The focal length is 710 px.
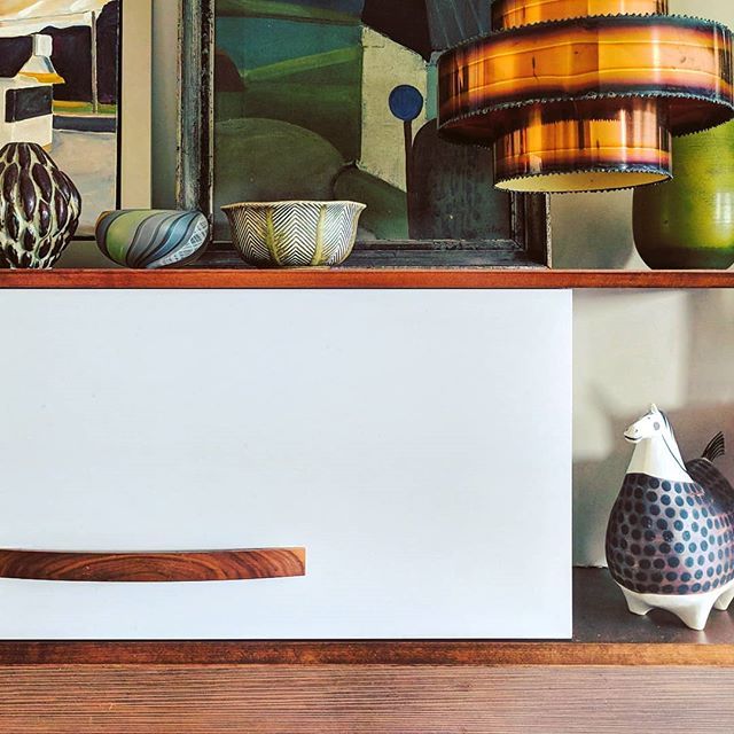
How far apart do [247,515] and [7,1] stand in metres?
0.72

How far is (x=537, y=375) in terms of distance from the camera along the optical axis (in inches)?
25.2

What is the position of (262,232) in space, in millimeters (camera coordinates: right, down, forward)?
(-105, -135, 713)

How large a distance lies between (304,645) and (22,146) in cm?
56

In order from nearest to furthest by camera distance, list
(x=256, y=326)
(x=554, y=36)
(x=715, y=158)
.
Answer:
(x=554, y=36)
(x=256, y=326)
(x=715, y=158)

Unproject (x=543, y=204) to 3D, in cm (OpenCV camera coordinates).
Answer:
(21, -20, 87)

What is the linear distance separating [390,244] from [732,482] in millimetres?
556

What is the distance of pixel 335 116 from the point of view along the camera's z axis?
2.87ft

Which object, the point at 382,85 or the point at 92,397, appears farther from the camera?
the point at 382,85

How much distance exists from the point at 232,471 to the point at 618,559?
16.4 inches

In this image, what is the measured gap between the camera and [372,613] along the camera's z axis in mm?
659

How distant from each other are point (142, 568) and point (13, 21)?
0.70 metres

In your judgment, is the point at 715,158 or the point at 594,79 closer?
the point at 594,79

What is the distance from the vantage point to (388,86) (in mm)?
872

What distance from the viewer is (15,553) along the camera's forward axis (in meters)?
0.64

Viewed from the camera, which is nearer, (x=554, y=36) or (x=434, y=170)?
(x=554, y=36)

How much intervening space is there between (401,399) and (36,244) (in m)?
0.39

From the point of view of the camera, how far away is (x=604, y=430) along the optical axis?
0.96 metres

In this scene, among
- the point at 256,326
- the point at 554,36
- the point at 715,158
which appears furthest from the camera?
the point at 715,158

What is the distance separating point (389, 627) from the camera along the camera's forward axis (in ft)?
2.16

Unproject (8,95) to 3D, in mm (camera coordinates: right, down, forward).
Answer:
(-446, -338, 889)

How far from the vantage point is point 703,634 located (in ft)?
2.34

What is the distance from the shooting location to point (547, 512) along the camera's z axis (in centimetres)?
65
